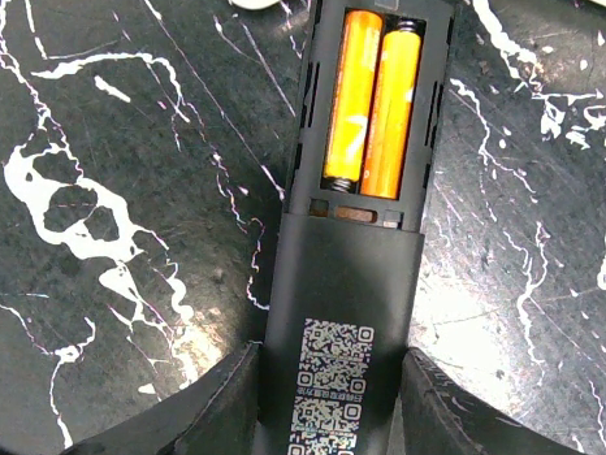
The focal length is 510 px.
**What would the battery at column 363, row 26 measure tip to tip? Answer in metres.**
0.05 m

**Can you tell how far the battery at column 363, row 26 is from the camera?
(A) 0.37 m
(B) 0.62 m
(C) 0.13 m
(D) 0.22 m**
C

